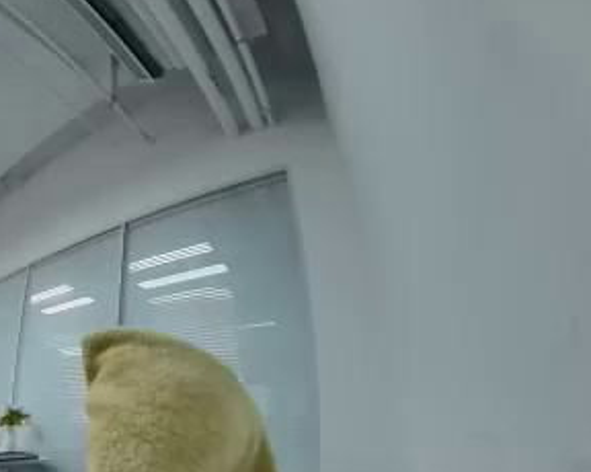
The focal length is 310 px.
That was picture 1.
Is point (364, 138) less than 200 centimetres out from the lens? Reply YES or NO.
YES
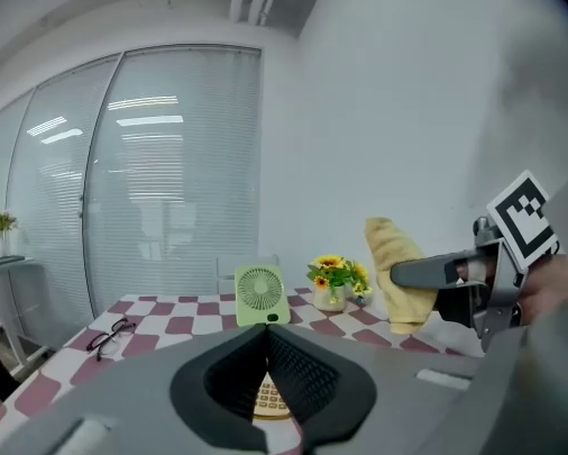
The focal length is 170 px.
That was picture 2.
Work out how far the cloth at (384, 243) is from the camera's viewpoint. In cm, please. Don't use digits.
nineteen centimetres
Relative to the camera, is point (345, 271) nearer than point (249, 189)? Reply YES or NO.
YES
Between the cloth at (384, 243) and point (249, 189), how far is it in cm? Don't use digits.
eighty-seven centimetres
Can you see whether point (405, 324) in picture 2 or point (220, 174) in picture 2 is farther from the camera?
point (220, 174) in picture 2
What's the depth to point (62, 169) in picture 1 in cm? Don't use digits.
two hundred forty-five centimetres
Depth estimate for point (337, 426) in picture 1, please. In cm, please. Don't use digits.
one hundred fourteen centimetres
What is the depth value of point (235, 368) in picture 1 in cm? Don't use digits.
one hundred thirty-three centimetres
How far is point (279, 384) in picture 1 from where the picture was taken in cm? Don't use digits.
one hundred twenty-seven centimetres
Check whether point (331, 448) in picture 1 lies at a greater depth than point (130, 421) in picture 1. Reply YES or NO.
YES
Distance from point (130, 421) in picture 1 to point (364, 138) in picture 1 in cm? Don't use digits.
one hundred thirteen centimetres
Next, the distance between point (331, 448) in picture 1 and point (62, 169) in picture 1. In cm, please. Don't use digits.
three hundred eight centimetres
